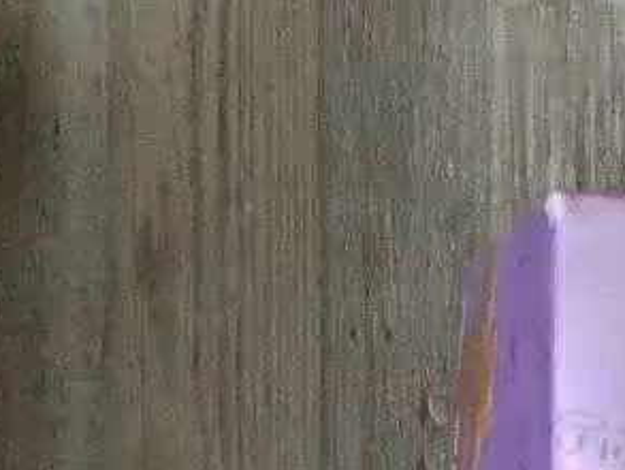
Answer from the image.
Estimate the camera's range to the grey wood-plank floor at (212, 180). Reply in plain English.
Seen from the camera, the grey wood-plank floor at (212, 180) lies at a depth of 624 millimetres.

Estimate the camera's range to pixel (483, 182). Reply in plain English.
Seen from the camera, pixel (483, 182) lies at a depth of 614 millimetres.

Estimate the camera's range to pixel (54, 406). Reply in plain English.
Seen from the camera, pixel (54, 406) lies at a depth of 612 millimetres.

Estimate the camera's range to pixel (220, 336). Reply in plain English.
Seen from the camera, pixel (220, 336) lies at a depth of 611 millimetres.

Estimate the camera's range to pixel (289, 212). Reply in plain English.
Seen from the camera, pixel (289, 212) lies at a depth of 618 millimetres.

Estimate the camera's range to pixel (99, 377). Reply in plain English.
Seen from the camera, pixel (99, 377) lies at a depth of 612 millimetres.

